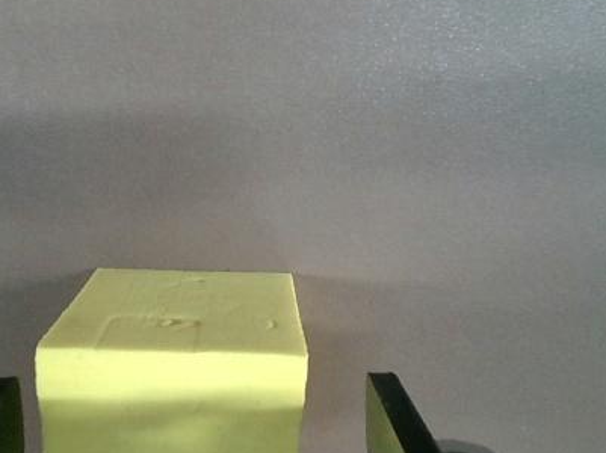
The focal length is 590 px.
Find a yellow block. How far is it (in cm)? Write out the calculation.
Pixel: (171, 373)
Opposite edges: (40, 400), (302, 400)
Span in pixels = 302 - 40 = 262 px
Actual span ≈ 5.8 cm
Distance = focal length · actual span / span in pixels = 590 · 5.8 / 262 = 13.1 cm
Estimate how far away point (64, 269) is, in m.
0.187
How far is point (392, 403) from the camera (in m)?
0.130
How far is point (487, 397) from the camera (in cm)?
19.0
